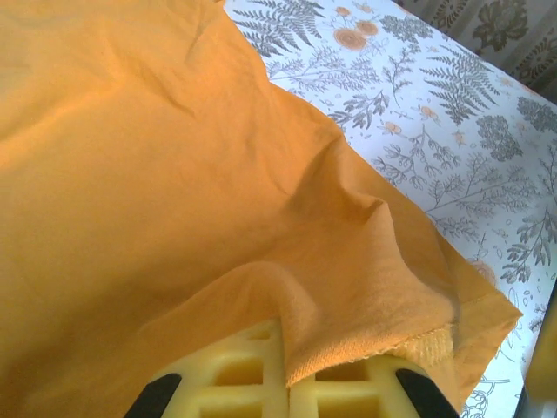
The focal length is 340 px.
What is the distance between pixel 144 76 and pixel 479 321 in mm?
335

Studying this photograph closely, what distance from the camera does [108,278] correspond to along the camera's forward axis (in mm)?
213

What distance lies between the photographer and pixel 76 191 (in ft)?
0.78

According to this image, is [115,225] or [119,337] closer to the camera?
[119,337]

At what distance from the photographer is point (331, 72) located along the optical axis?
0.37 m

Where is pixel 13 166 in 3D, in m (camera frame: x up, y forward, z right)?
(0.030, 0.236, -0.188)

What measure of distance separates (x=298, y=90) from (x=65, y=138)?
0.21m

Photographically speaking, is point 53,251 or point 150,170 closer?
point 53,251

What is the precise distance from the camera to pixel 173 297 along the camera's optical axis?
0.704 feet

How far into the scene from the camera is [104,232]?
0.745 ft

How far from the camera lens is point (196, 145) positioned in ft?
0.91

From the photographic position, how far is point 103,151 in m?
0.26

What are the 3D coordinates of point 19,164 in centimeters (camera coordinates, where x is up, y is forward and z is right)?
(3.2, 23.8, -18.6)

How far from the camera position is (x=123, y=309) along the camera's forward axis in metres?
0.21

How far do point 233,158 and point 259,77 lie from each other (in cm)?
9.6

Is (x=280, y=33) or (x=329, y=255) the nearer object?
(x=329, y=255)

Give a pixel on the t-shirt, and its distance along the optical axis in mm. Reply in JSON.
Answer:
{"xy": [157, 174], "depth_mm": 258}

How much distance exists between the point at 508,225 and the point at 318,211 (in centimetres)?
18.7
